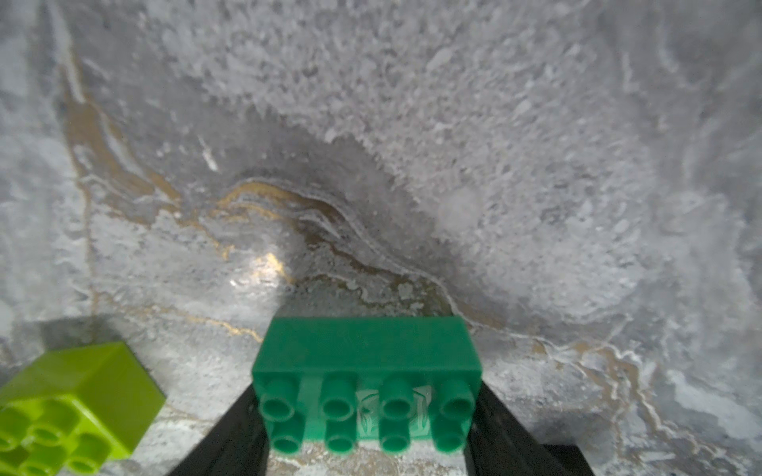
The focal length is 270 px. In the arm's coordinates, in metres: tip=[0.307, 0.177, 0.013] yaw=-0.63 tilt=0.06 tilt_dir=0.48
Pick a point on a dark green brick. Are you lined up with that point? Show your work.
Dark green brick: pixel (366, 350)
Where the gripper would land: (371, 384)
Error right in the picture ≈ -0.002 m
Error up in the picture ≈ 0.027 m
Picture right, in the arm's axes = (cos(yaw), sin(yaw)) = (cos(-0.63), sin(-0.63)) = (0.808, -0.589)
Picture up, in the arm's axes = (-sin(yaw), cos(yaw)) = (0.589, 0.808)
Move = error right · picture right + error up · picture up = -0.002 · (0.808, -0.589) + 0.027 · (0.589, 0.808) = (0.014, 0.023) m
New position = tip + move = (0.307, 0.177) + (0.014, 0.023) = (0.321, 0.200) m
Distance to move = √(0.014² + 0.023²) = 0.027 m
Lined up (within 0.02 m)? 0.027 ≥ 0.02, so no
